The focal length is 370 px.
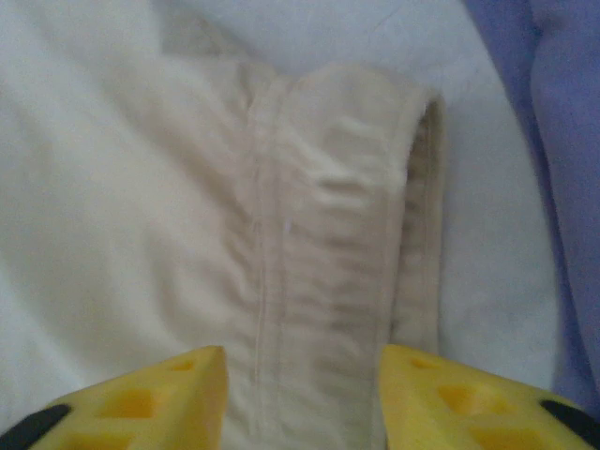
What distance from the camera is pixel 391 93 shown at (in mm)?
111

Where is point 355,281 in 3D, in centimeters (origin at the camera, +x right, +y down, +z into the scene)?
(2.1, 1.9, 12.6)

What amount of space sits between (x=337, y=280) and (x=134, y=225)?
0.101 m

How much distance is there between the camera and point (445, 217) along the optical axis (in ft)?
0.376

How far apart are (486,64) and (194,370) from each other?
109 mm

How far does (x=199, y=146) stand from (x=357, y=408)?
117 mm

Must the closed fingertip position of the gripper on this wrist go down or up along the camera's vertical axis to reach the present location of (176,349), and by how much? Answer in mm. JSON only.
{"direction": "down", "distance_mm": 23}

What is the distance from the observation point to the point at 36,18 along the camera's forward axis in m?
0.171

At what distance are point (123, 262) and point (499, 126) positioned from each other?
16.6 cm

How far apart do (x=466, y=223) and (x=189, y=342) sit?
128 mm

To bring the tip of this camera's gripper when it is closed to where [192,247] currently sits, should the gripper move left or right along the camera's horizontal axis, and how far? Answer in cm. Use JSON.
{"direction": "left", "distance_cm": 4.5}

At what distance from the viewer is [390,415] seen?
0.079 meters

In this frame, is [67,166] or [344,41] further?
[67,166]

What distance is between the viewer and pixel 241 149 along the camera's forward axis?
0.450 feet

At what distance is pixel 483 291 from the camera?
4.51 inches

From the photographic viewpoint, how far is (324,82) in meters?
0.120

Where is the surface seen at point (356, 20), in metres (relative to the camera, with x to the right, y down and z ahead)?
(0.019, -0.064, 0.113)

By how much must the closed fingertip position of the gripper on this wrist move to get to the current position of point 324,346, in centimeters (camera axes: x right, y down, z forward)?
(0.9, 0.9, 4.2)

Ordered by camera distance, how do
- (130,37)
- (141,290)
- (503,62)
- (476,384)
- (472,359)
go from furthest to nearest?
(141,290)
(130,37)
(472,359)
(503,62)
(476,384)

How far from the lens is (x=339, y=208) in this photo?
0.404ft

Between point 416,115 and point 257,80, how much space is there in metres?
0.057

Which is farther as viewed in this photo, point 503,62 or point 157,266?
point 157,266

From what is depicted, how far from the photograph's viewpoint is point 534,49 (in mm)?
97

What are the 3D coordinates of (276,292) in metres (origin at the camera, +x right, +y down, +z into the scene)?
(-0.007, 0.025, 0.140)

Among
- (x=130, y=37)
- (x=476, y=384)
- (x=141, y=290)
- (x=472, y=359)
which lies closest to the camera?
(x=476, y=384)

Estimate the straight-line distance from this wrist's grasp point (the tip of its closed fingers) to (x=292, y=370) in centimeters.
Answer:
5.2
